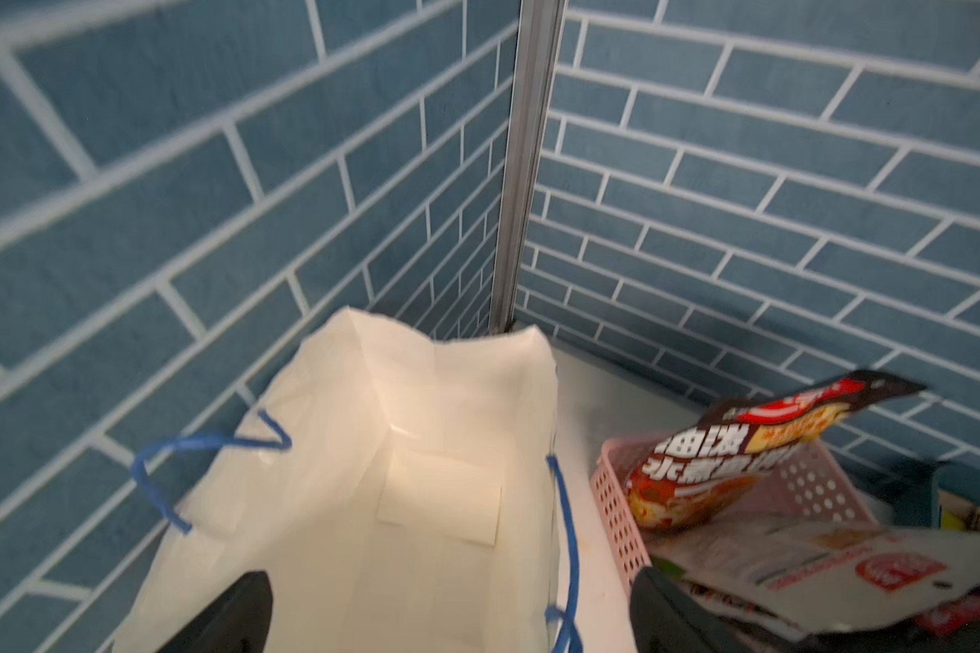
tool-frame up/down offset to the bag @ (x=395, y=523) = 29.1 centimetres down.
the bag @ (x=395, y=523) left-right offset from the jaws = 6.6 centimetres to the left.
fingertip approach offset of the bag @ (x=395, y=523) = 27.1 centimetres.
